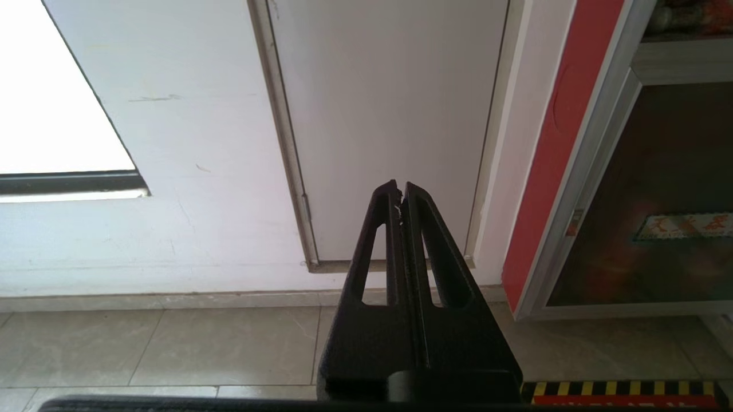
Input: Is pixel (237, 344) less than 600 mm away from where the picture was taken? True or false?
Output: False
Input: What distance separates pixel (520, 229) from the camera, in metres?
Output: 1.069 m
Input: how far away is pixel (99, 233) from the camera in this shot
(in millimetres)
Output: 1202 mm
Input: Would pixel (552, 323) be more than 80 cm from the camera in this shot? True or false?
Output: True
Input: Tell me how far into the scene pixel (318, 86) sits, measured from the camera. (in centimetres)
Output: 89.8 cm
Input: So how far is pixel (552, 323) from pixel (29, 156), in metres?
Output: 1.742 m
